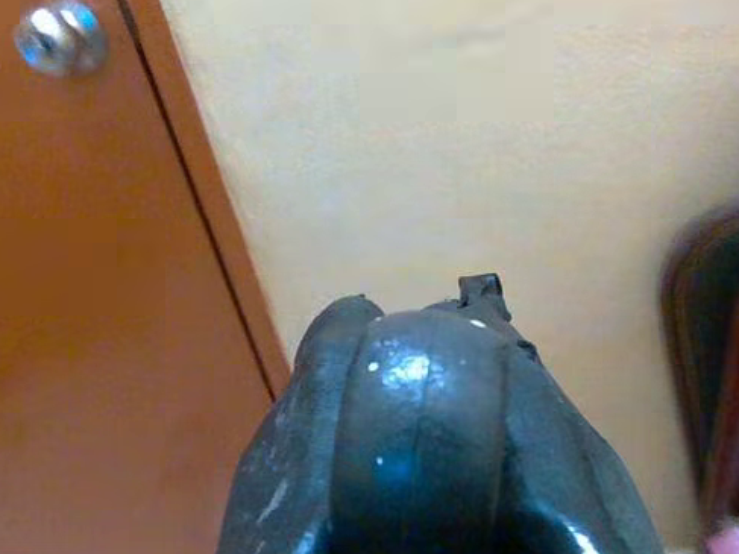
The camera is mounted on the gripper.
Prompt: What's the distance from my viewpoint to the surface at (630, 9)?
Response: 499 millimeters

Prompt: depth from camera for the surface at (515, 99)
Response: 539 millimeters

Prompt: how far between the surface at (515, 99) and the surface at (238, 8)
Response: 249 millimeters

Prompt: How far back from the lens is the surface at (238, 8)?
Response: 520 millimeters

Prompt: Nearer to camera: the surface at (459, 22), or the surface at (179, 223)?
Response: the surface at (459, 22)

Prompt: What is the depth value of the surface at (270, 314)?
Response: 692 millimeters

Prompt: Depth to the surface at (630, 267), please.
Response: 610 millimeters

